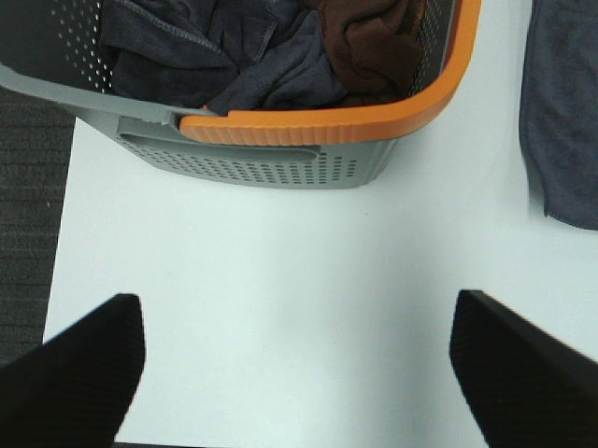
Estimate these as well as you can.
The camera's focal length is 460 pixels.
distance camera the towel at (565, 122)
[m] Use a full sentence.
The camera sees the towel at (565, 122) at a depth of 0.412 meters.
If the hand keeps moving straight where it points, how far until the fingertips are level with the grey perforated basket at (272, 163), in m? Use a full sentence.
To be level with the grey perforated basket at (272, 163), the gripper must still advance 0.201 meters.
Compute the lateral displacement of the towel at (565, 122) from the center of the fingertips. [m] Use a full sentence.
To line the gripper up with the towel at (565, 122), it needs to move 0.242 meters to the right.
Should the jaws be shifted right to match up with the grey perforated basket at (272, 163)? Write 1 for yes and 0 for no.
0
